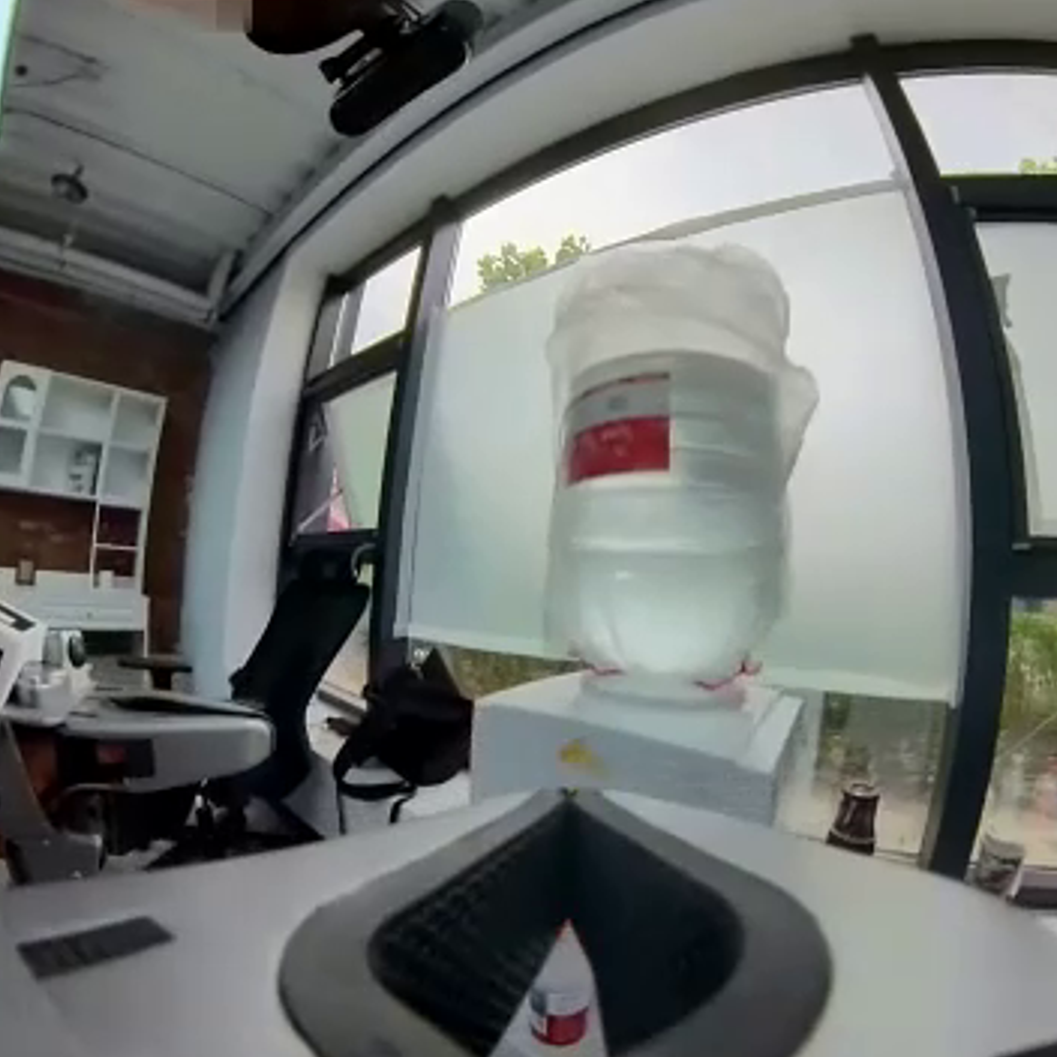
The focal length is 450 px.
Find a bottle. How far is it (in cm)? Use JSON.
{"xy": [662, 481], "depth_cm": 38.9}
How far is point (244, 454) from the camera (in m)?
1.812
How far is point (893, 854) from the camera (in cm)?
70.4
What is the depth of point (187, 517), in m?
2.352
